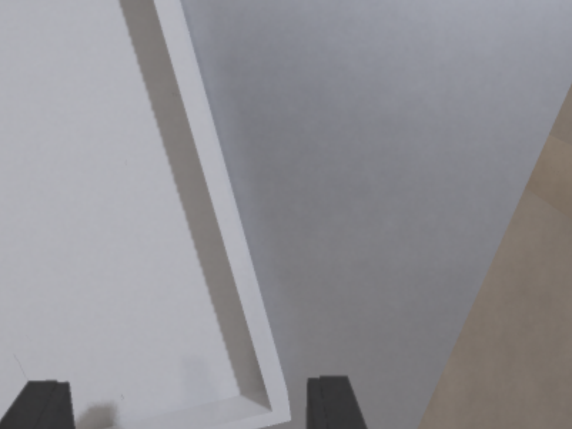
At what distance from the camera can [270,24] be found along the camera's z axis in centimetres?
14.3

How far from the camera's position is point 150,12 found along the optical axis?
0.14 meters

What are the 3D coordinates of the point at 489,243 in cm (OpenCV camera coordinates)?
(5.7, 0.8, 17.0)

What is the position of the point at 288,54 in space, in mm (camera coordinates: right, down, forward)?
(1, -39, 146)

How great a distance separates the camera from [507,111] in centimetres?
15.6

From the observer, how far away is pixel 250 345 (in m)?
0.17

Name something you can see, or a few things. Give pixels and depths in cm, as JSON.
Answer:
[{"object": "tray", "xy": [26, 205], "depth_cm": 15.1}]

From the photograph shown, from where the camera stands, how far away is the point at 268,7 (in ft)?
0.47

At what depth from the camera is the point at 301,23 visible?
0.14 m

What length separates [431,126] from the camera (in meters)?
0.16

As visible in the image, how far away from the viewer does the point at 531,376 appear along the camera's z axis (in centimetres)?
49.9
